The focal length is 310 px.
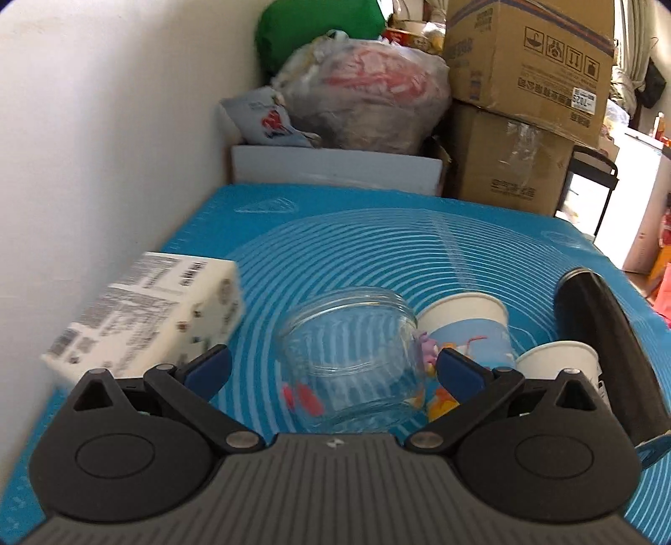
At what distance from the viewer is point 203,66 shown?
36.1 cm

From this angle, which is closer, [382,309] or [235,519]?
[235,519]

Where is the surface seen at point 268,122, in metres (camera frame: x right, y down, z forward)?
(-0.105, -0.240, 0.442)

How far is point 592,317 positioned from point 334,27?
25.47 inches

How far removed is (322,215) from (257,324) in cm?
22.1

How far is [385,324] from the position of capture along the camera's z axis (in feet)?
0.439

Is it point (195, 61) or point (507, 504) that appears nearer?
point (507, 504)

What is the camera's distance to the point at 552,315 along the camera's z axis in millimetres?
272

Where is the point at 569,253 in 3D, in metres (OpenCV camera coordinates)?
(0.372, -0.034, 0.397)

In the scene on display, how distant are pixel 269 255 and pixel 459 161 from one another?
45.7 cm

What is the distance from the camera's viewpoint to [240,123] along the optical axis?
0.474m

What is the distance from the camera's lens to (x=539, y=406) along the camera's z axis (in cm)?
6.5

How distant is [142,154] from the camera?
275 mm

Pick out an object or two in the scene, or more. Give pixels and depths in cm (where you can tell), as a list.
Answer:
- white box (336, 168): 50.2 cm
- blue-and-white paper cup (469, 330): 16.0 cm
- white paper cup (561, 364)
- clear glass cup (350, 356)
- blue mat (378, 247): 36.2 cm
- white carton (147, 315): 16.2 cm

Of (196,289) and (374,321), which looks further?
(196,289)

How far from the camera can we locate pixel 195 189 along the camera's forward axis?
1.379ft

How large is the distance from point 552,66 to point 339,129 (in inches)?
15.77

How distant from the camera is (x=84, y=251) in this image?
207 millimetres
